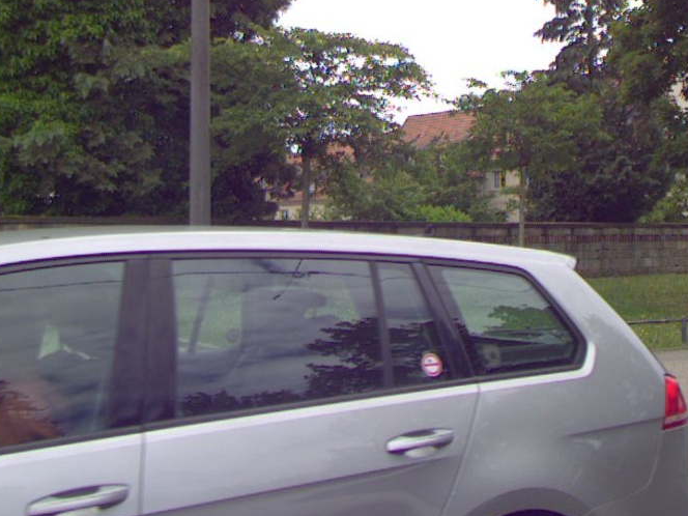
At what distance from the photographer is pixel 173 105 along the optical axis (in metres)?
18.6

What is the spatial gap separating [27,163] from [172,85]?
9.95 feet

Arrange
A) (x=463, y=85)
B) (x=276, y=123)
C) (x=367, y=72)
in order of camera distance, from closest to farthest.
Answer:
(x=276, y=123) < (x=367, y=72) < (x=463, y=85)

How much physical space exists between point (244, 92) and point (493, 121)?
5.15 metres

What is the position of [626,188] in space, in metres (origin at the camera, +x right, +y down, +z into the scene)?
(6.95, -1.67, 24.98)

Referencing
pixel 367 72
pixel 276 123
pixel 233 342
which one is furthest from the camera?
pixel 367 72

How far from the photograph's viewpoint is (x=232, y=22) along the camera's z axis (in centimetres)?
1825

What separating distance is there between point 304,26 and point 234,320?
13.7 metres

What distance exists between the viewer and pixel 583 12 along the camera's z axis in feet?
86.1

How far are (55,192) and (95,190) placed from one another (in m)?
0.71

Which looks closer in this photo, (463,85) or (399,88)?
(399,88)

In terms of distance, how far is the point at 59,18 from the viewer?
17.2 metres

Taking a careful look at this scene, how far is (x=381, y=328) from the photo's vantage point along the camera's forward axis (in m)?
2.77

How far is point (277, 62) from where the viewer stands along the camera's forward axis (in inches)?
679

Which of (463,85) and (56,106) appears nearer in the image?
(56,106)

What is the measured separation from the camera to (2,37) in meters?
17.4

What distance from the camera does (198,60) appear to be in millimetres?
14972

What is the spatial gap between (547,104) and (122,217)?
28.0 ft

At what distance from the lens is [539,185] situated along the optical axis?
84.6 feet

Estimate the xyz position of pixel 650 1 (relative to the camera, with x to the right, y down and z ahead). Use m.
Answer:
(5.47, -4.40, 17.91)

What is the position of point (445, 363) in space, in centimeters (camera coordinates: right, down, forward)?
(40, 40, 404)

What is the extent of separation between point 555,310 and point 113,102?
50.3 ft
